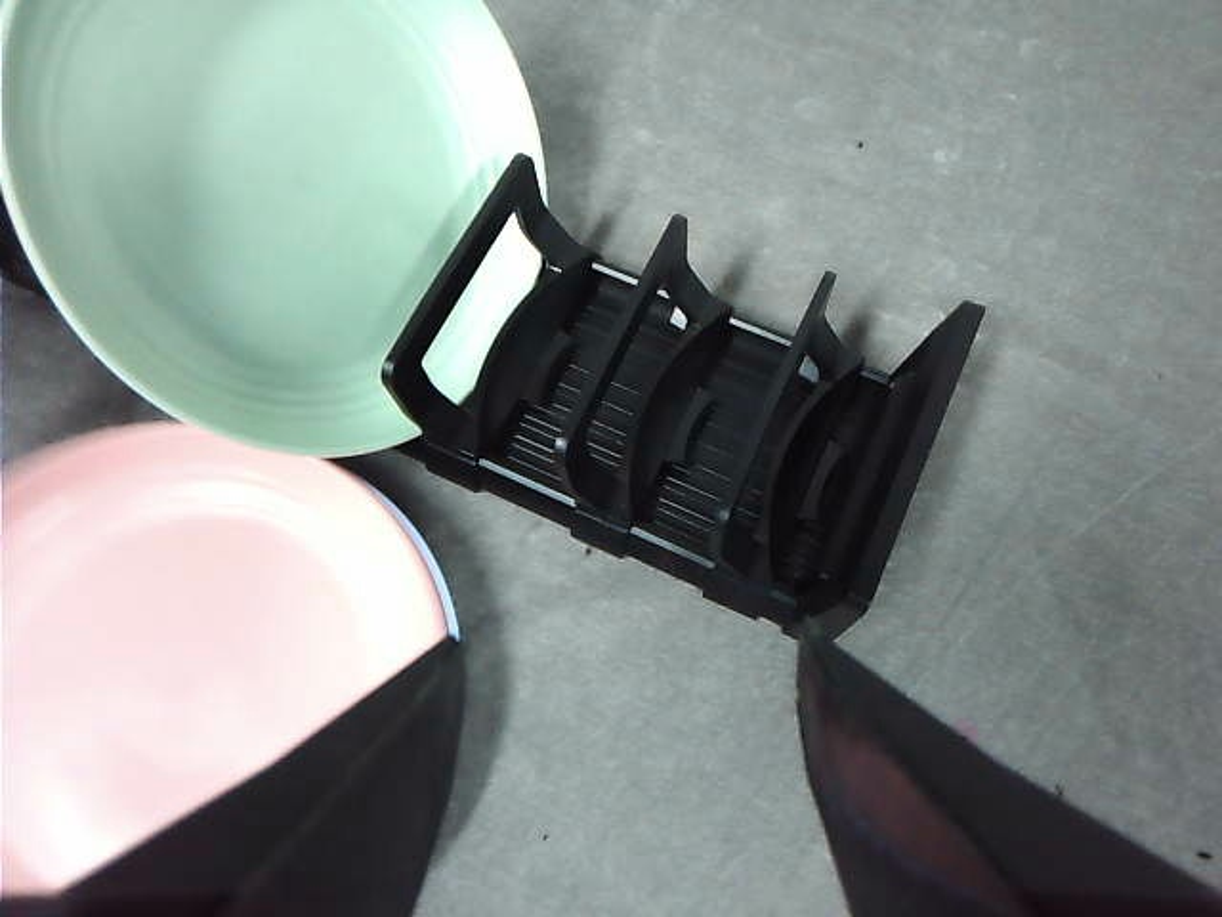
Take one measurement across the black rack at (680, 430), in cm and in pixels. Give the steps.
Actual size ≈ 17.9 cm
Edge pixels: (428, 290), (915, 481)
Size in the image = √((915 − 428)² + (481 − 290)²) = 523 px
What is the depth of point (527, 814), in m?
0.317
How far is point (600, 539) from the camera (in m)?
0.345
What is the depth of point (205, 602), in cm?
34.2
